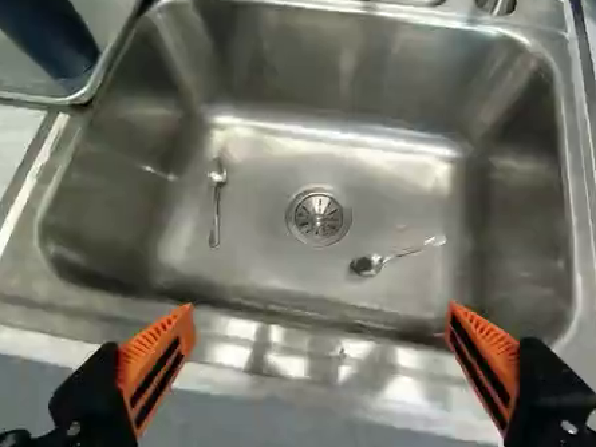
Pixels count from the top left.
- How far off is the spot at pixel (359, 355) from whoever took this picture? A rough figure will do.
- The spot at pixel (359, 355) appears at a camera distance of 0.28 m.
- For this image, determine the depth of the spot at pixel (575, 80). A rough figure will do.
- The spot at pixel (575, 80) is at a depth of 0.37 m.
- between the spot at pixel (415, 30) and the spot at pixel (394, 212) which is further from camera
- Of the spot at pixel (415, 30) and the spot at pixel (394, 212), the more remote from the camera is the spot at pixel (394, 212).
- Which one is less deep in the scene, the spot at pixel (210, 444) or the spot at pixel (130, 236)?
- Between the spot at pixel (210, 444) and the spot at pixel (130, 236), the lens is nearest to the spot at pixel (130, 236).
